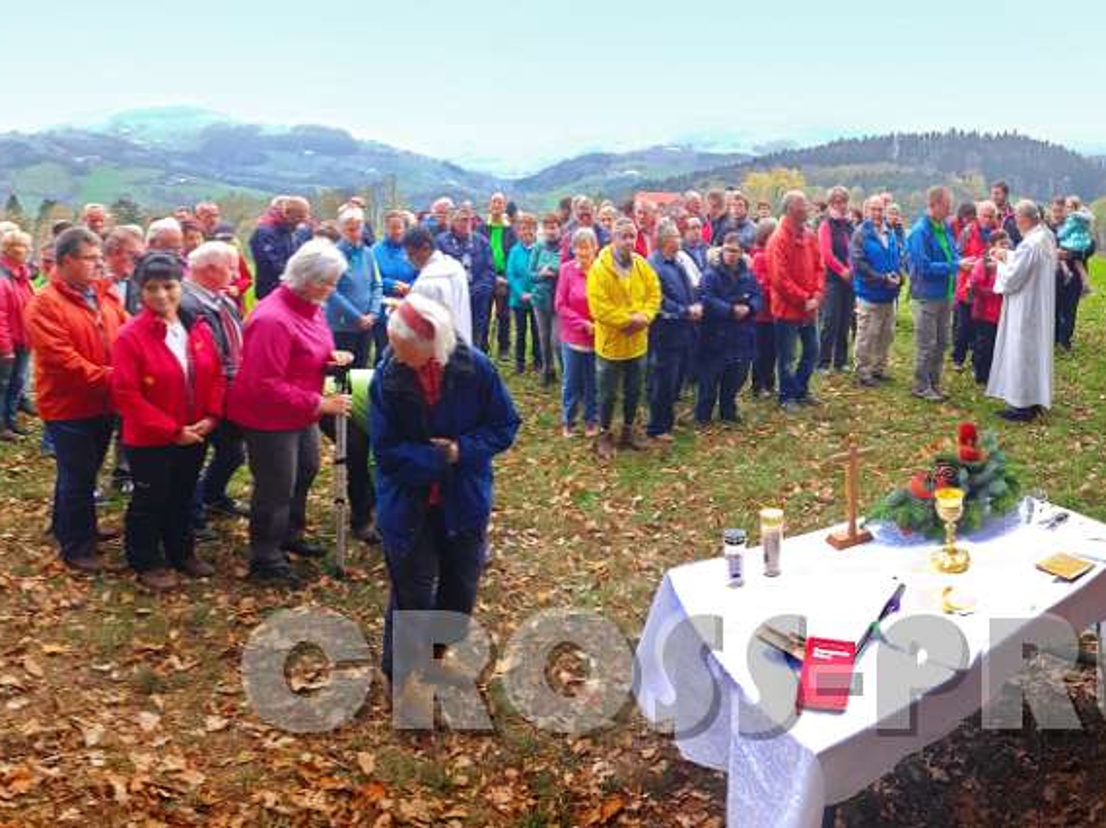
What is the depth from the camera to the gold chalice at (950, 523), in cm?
656.2
